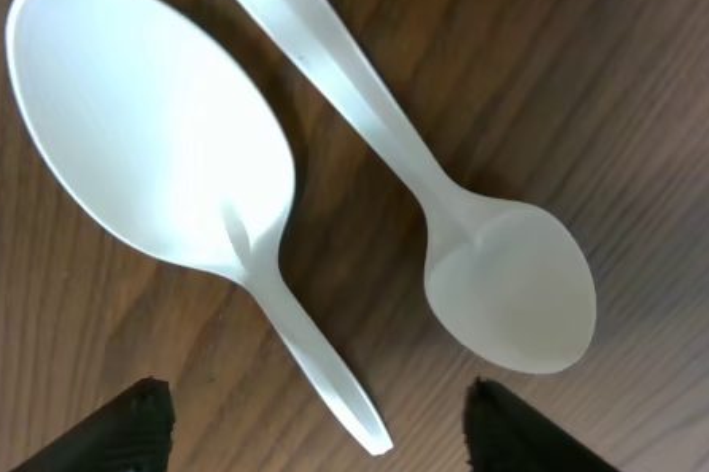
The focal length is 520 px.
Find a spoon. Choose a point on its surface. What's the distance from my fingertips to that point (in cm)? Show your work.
Where the fingertips would meet: at (307, 407), depth ≈ 9.5 cm
Spoon: at (158, 135), depth ≈ 9.1 cm
Ahead = object depth - fingertip depth = 9.1 - 9.5 = -0.4 cm
Right of the fingertips ≈ -2.6 cm
Down from the fingertips ≈ -5.0 cm
Total distance = sqrt(ahead^2 + right^2 + down^2) = sqrt((-0.4)^2 + (-2.6)^2 + (-5.0)^2) = 5.6 cm
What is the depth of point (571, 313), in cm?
13.6
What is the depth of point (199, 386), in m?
0.141
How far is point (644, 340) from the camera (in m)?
0.174
